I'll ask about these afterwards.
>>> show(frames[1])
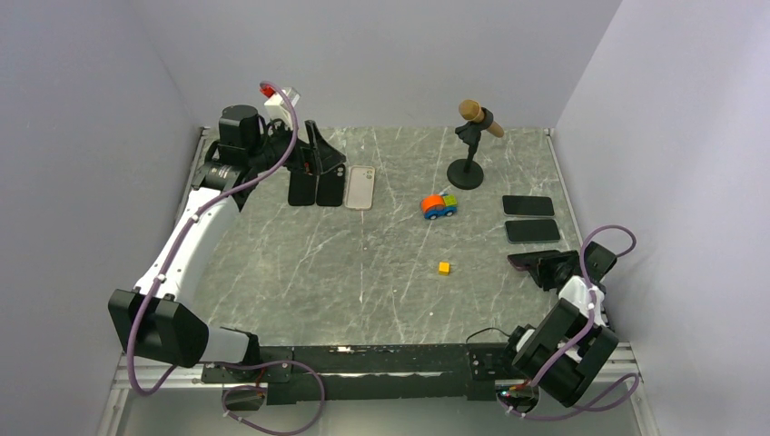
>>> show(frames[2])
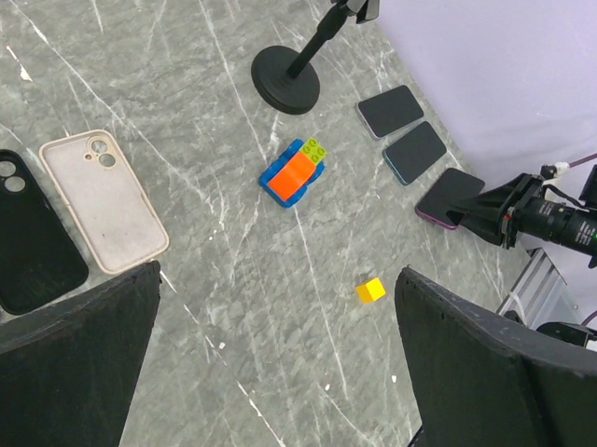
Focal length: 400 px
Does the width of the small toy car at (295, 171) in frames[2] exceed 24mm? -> yes
